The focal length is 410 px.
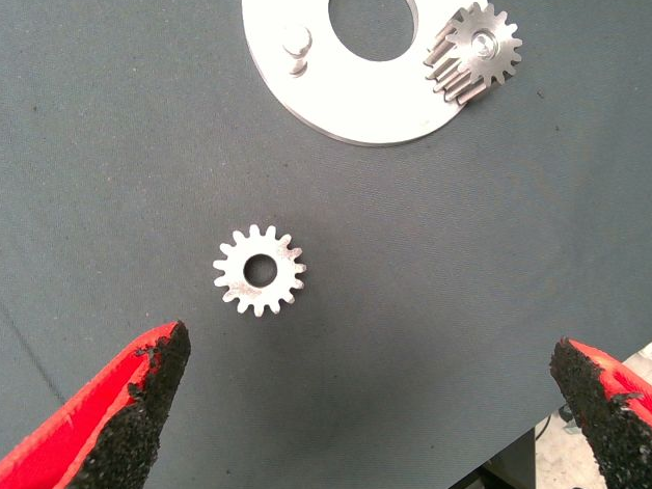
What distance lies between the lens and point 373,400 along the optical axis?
0.22 meters

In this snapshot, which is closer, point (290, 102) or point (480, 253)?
point (290, 102)

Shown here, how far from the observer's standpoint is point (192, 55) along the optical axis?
0.657 feet

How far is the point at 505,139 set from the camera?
235 mm

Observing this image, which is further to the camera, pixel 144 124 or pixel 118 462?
pixel 144 124

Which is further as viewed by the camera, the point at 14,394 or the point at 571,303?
the point at 571,303

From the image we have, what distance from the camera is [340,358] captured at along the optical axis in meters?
0.21

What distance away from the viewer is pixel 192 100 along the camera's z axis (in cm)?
20.0

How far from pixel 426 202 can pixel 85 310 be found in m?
0.18

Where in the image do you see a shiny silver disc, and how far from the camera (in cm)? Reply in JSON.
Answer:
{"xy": [338, 98], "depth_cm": 20.7}

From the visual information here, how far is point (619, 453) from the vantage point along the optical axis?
73 millimetres

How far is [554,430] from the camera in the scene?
1128 millimetres

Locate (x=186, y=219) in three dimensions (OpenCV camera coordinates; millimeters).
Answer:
(-68, -12, 199)

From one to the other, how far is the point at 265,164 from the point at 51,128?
0.323 feet

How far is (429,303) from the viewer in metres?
0.22

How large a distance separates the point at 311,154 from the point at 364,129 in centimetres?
3.1

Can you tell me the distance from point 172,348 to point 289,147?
0.14 m

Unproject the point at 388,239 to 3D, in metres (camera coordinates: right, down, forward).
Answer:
(0.034, -0.003, 0.220)
